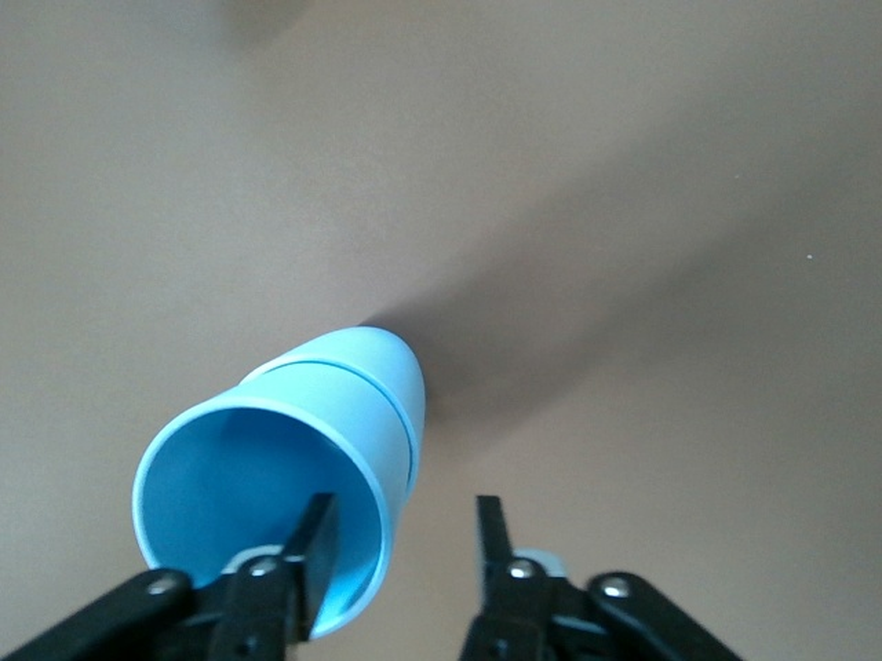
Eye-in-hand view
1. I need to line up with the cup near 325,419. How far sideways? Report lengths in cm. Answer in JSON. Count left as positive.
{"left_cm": 2.3}
